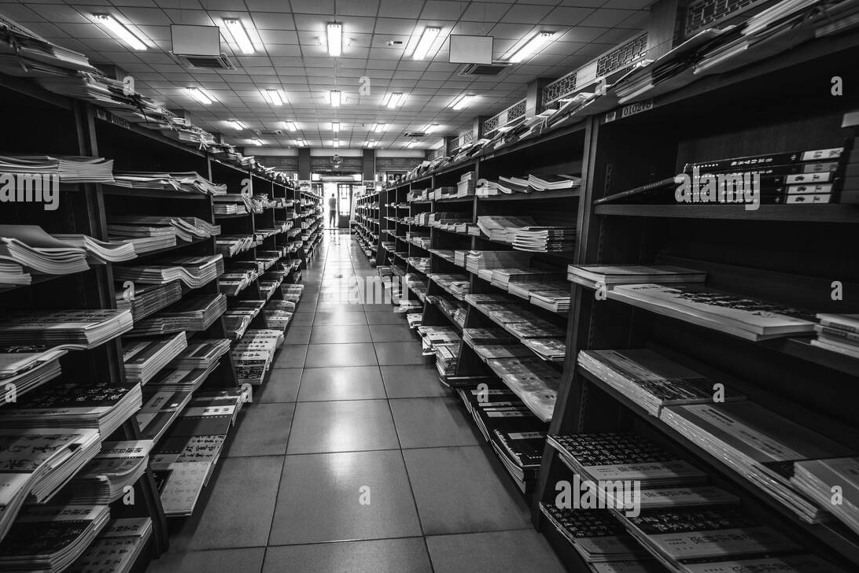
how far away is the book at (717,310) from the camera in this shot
61.2 centimetres

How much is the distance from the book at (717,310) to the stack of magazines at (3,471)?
88.7 centimetres

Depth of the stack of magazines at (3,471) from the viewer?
62.5 centimetres

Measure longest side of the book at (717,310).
25.2 centimetres

